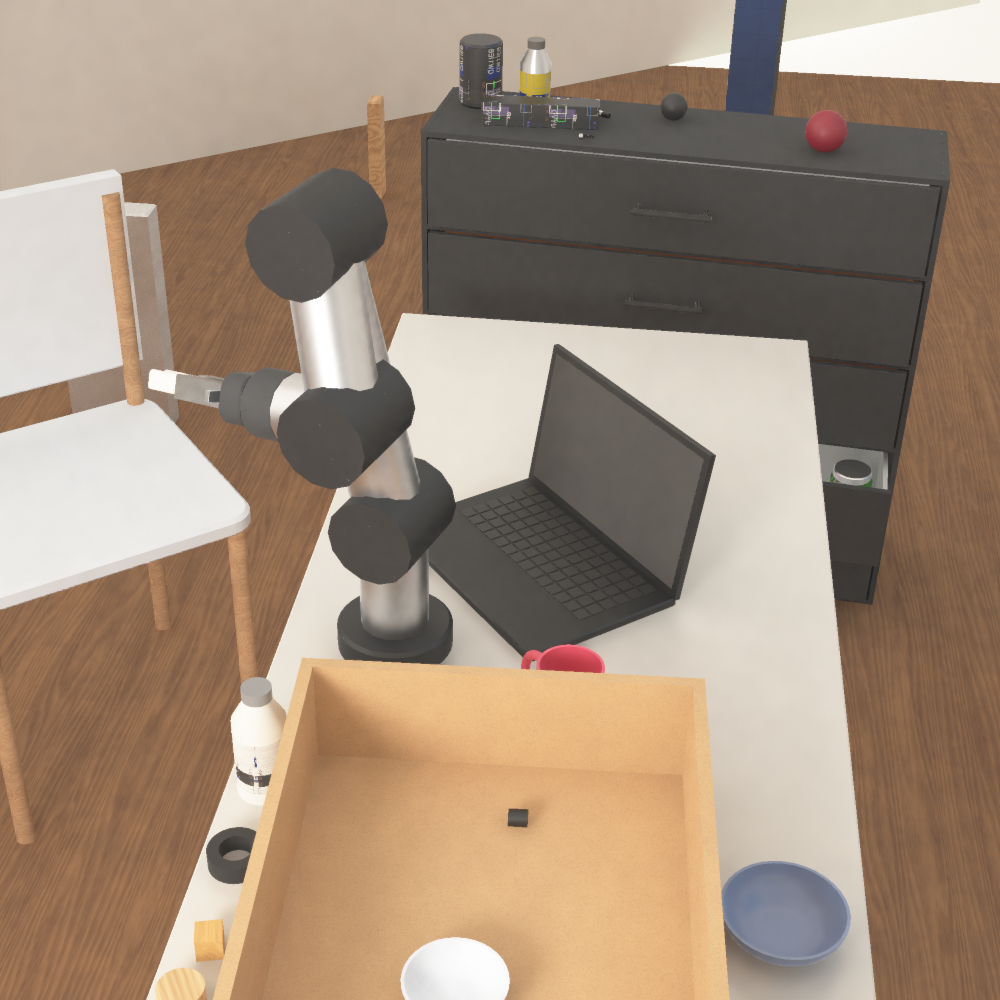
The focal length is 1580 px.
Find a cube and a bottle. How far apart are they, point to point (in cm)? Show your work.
Cube: pixel (209, 940), depth ~ 139.4 cm
Bottle: pixel (256, 738), depth ~ 152.1 cm
Difference across the image ~ 16.0 cm
Depth difference = 152.1 - 139.4 = 12.7 cm
Distance = sqrt(difference across the image**2 + depth difference**2) = sqrt(16.0**2 + 12.7**2) = 20.4 cm
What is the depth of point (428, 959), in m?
1.386
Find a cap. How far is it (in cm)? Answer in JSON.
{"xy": [517, 817], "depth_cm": 153.7}
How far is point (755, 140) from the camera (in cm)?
260.2
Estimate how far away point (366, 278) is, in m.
1.566
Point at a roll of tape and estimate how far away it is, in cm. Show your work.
Location: (225, 846)
Edge pixels: (220, 881), (234, 827)
Size in pixels = sqrt((234 - 220)**2 + (881 - 827)**2) = 56 px
Actual size ~ 5.5 cm
Depth = focal length * actual size / size in pixels = 1580 * 5.5 / 56 = 155.2 cm
